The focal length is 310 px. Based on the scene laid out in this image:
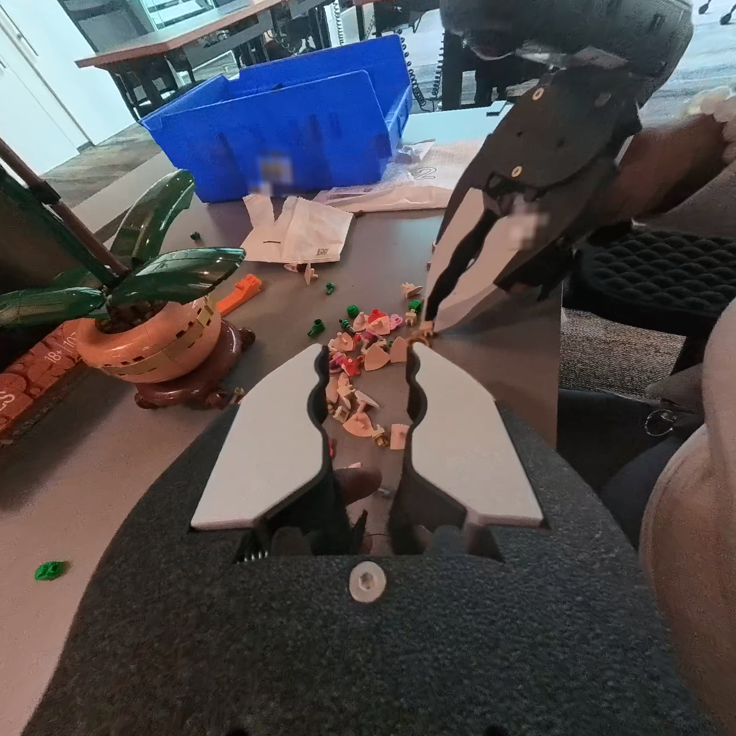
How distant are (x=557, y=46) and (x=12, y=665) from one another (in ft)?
1.220

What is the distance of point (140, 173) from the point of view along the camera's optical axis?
582mm

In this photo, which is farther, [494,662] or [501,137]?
[501,137]

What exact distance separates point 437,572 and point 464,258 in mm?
203

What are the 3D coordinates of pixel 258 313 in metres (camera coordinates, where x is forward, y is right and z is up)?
(0.279, -0.098, 0.049)

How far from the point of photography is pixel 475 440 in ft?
0.262

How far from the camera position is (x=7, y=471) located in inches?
8.76

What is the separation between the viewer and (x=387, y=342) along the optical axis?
23.1 cm

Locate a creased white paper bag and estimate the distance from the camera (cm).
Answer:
(298,235), 31.1 cm

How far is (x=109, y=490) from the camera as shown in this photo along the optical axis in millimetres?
199

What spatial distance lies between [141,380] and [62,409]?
12.6 centimetres

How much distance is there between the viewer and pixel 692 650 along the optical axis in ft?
0.426

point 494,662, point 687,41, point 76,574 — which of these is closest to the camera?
point 494,662

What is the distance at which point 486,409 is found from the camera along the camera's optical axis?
0.090 m

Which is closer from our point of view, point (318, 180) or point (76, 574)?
point (76, 574)

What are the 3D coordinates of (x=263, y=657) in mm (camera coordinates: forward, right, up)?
(42, -14, -40)

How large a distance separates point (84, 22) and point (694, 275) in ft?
11.257

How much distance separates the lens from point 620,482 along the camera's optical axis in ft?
0.774
